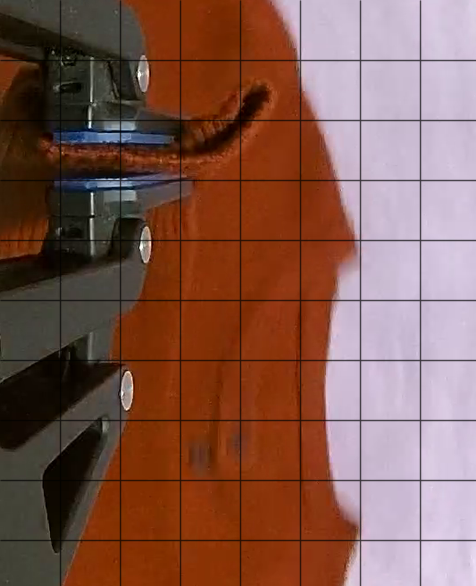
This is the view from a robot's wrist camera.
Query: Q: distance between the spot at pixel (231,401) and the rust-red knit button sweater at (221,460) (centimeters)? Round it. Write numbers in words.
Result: three centimetres
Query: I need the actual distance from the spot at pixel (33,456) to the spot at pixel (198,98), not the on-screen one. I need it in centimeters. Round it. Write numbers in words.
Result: twenty-four centimetres
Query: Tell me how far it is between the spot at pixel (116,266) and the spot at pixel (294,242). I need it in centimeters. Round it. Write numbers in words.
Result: twenty-four centimetres
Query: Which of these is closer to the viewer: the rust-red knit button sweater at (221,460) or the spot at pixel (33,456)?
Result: the spot at pixel (33,456)
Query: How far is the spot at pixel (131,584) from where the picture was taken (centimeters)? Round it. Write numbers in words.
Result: twenty-nine centimetres
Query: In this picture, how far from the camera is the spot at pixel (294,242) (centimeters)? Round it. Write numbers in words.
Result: thirty-three centimetres
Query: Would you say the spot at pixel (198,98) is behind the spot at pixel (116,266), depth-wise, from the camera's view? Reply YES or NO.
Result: YES
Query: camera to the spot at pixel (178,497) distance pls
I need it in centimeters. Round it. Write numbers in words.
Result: thirty-one centimetres
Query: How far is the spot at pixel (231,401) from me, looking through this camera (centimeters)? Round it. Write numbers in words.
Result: thirty-two centimetres
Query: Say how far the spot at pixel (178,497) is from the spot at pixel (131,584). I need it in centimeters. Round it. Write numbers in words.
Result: five centimetres
